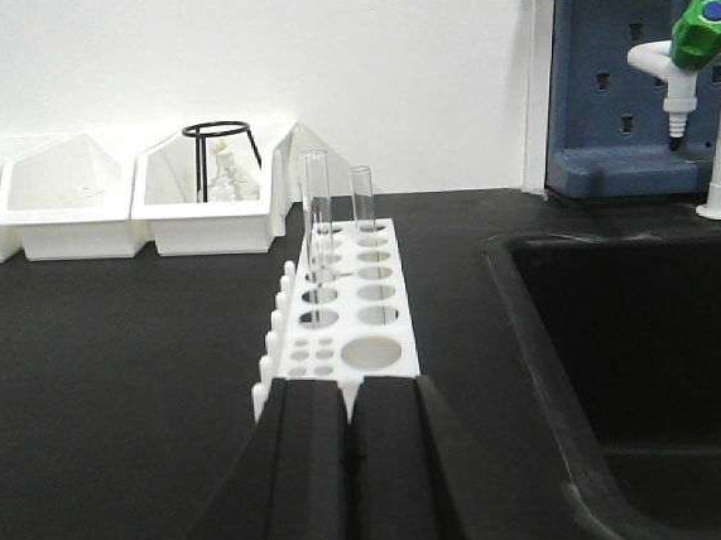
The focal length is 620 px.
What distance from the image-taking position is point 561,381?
445 mm

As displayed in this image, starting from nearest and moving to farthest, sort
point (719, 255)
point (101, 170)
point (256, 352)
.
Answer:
point (256, 352)
point (719, 255)
point (101, 170)

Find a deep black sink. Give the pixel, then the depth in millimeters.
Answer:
[613, 353], 721 millimeters

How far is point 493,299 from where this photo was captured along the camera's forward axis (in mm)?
569

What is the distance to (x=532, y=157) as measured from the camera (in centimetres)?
84.9

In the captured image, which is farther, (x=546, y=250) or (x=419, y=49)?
(x=419, y=49)

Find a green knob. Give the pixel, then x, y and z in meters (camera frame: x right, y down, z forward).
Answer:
(706, 18), at (0.256, -0.187, 0.469)

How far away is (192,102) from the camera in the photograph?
0.855m

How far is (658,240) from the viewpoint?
0.675 m

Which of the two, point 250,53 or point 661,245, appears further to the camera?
point 250,53

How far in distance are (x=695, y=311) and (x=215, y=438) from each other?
545mm

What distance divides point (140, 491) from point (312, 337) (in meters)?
0.143

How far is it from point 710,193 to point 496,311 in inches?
13.60

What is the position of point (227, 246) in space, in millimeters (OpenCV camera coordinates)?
(-150, -27, 706)

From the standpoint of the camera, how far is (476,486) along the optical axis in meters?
0.085

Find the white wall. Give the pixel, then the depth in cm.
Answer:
(321, 49), 82.0 cm

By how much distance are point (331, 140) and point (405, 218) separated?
0.171 m

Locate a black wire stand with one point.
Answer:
[202, 169]

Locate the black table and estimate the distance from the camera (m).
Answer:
(94, 389), 0.468 m

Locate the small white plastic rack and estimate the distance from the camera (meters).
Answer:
(355, 307), 0.356 meters

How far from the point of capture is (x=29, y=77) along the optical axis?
0.851 m

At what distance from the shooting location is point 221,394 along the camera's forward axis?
0.452 m

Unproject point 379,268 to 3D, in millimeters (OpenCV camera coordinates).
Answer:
(12, -1, 405)
